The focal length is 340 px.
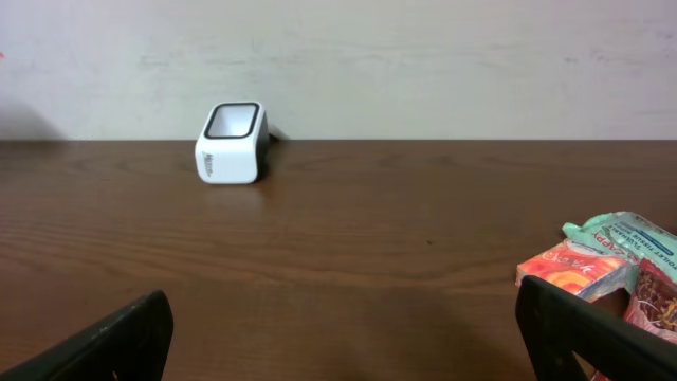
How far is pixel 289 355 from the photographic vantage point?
10.48 inches

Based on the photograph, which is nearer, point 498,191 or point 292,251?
point 292,251

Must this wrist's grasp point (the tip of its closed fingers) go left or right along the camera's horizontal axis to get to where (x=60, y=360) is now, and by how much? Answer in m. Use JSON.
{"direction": "left", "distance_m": 0.050}

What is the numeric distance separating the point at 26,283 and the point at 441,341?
405mm

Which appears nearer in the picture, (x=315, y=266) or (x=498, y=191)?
(x=315, y=266)

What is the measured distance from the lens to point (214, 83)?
1.894 ft

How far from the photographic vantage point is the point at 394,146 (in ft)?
1.951

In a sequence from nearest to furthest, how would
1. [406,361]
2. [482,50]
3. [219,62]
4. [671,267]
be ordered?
[406,361] < [671,267] < [482,50] < [219,62]

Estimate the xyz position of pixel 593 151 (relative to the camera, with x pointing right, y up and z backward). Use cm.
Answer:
(41.3, 6.0, -54.3)

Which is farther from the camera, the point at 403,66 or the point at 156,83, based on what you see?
the point at 156,83

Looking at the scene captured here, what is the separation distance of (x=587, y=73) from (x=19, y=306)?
76.1cm

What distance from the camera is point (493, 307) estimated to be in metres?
0.296

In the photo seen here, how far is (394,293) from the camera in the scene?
0.314 m

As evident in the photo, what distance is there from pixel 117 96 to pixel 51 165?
0.163 m

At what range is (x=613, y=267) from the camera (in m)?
0.278

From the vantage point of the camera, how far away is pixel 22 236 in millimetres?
415

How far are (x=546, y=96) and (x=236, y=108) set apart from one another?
0.484 m

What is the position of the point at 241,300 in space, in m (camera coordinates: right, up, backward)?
(-0.086, -0.102, -0.316)

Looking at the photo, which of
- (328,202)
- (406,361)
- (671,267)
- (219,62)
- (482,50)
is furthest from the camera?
(219,62)

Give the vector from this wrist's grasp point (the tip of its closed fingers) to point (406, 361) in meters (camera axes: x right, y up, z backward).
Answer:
(0.054, -0.095, -0.162)

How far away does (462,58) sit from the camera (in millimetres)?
520

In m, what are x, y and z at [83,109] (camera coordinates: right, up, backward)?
(-0.467, 0.147, -0.629)

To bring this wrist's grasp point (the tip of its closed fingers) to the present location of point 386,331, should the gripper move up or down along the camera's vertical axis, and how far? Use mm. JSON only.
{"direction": "down", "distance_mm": 82}

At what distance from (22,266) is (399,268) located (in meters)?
0.403

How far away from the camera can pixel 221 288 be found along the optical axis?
32.9 centimetres

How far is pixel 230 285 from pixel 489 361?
23.3cm

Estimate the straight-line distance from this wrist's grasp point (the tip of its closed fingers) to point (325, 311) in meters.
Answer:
0.219
